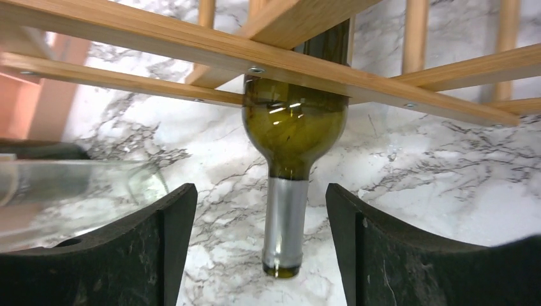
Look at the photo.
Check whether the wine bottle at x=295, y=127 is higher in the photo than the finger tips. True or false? true
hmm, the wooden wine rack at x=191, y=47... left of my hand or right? left
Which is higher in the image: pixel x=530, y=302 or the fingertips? the fingertips
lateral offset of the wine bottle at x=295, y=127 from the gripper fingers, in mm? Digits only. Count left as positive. -20
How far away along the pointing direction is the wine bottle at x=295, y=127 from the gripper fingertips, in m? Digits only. 0.043
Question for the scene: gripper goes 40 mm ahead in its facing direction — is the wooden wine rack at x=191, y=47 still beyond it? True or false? false
